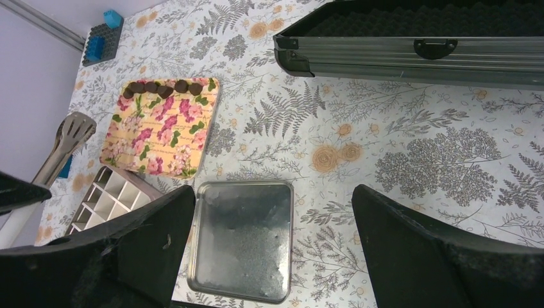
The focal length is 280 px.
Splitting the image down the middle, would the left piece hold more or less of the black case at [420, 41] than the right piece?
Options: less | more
less

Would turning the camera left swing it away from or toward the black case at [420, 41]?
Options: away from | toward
away from

